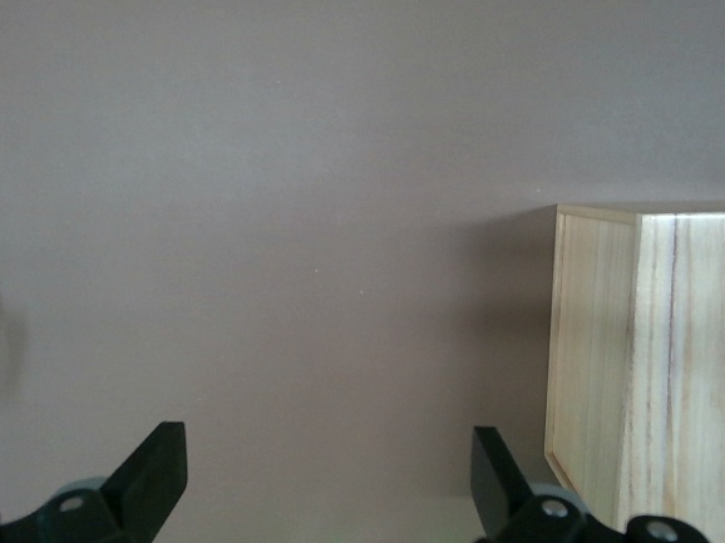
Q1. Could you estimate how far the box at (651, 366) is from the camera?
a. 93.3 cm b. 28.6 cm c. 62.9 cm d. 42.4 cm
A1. d

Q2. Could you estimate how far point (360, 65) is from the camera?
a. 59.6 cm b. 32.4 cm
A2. a

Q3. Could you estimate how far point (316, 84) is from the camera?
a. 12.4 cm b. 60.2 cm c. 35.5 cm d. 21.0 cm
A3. b

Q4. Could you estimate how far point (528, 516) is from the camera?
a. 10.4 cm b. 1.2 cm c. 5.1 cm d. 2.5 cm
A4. a

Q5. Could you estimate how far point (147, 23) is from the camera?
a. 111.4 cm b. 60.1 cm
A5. b

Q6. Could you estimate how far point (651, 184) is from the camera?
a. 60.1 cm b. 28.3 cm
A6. a

